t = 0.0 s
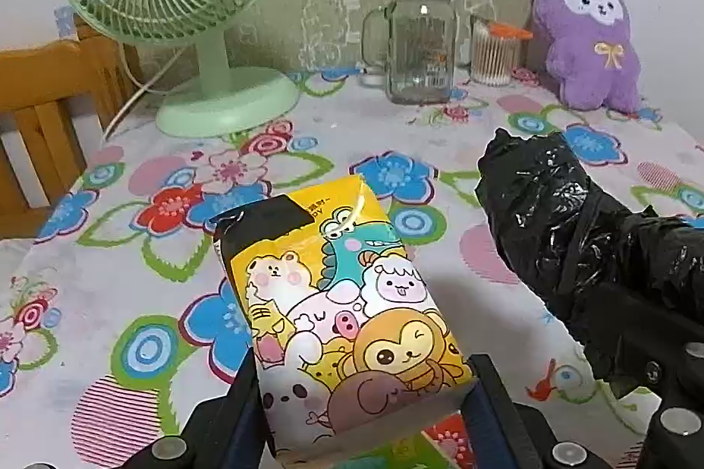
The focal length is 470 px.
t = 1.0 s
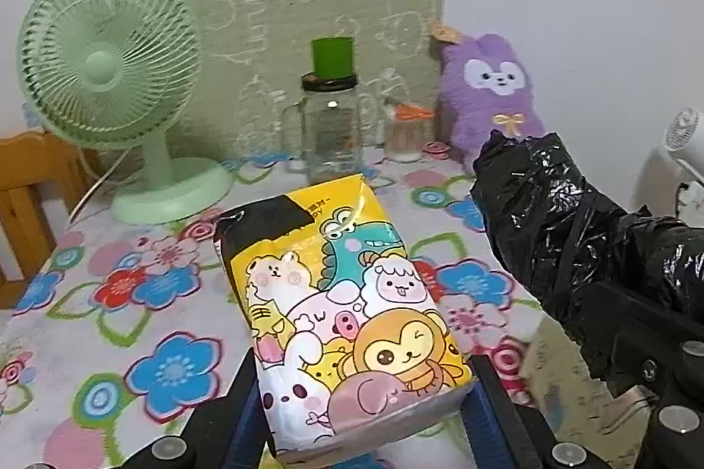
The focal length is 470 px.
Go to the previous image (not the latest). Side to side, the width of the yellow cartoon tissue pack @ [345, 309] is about 45 millimeters.
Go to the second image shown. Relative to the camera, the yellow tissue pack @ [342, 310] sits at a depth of 111 millimeters.
